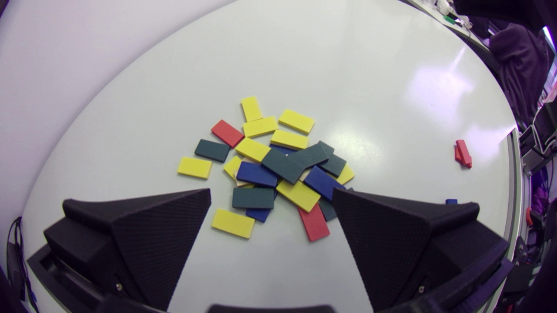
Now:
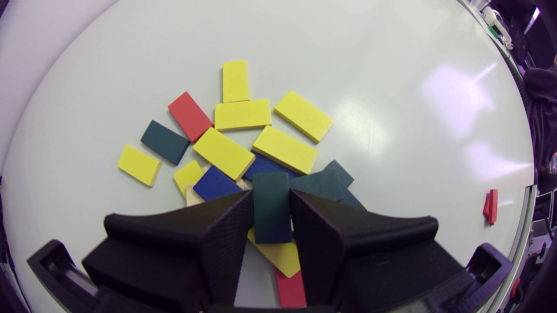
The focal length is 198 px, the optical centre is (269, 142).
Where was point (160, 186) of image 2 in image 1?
[213, 177]
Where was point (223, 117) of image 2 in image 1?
[249, 130]
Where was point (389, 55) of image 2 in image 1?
[346, 73]
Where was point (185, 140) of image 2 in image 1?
[227, 147]
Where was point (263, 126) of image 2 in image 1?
[274, 130]
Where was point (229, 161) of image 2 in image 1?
[258, 152]
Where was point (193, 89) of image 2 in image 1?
[225, 117]
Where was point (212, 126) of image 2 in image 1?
[243, 136]
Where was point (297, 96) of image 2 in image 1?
[290, 111]
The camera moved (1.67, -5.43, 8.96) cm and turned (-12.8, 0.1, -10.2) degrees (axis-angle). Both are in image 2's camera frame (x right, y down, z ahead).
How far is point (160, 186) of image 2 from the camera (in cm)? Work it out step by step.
In image 1: (213, 177)
Lens distortion: too large to triangulate
Depth by eye ≈ 13.2 cm
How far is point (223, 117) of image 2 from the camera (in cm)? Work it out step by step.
In image 1: (249, 130)
Lens distortion: small
With the camera's turn undone = (249, 130) rotated by (12.8, -0.1, 10.2) degrees = (254, 81)
Disparity in y = 81 - 117 = -36 px
Pixels from centre = 81 - 142 = -61 px
Depth = (focal length * move down - pixels from centre * move ahead) / disparity = (198 * (-5.43) - (-61) * 8.96) / (-36) = (-1075.14 - (-546.56)) / (-36) = -528.58 / (-36) = 14.7 cm
